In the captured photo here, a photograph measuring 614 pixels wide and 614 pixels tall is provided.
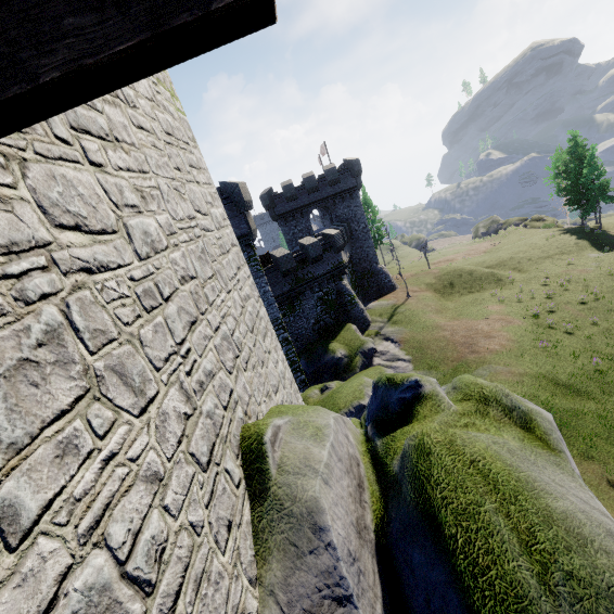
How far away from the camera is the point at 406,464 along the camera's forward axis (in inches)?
181

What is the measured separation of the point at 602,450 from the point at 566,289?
20666mm

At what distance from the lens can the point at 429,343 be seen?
2818cm

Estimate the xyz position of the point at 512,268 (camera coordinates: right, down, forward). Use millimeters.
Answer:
(24652, -4540, 41678)

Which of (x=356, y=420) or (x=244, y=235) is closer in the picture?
(x=356, y=420)

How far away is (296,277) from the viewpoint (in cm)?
3120

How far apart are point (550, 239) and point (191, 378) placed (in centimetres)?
5468

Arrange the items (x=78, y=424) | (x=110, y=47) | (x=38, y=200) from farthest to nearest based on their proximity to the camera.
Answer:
(x=38, y=200) → (x=78, y=424) → (x=110, y=47)

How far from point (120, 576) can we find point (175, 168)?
17.1ft

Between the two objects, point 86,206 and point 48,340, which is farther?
point 86,206

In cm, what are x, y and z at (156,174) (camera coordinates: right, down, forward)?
(-195, -172, 459)

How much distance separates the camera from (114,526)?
6.34 ft

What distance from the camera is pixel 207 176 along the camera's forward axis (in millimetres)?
7557

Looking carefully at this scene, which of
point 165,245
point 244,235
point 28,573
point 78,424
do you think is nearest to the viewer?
point 28,573

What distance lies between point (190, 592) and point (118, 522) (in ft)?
2.83

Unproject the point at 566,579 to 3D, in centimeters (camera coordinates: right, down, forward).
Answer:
(255, 268, 331)

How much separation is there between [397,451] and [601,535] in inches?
98.6

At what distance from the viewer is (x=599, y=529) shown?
4.07 m

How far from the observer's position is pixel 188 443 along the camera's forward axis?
3.00m

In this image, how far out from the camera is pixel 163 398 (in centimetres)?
287

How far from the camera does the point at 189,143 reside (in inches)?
274

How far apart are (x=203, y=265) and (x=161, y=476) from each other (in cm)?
326

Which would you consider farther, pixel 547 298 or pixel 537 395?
pixel 547 298
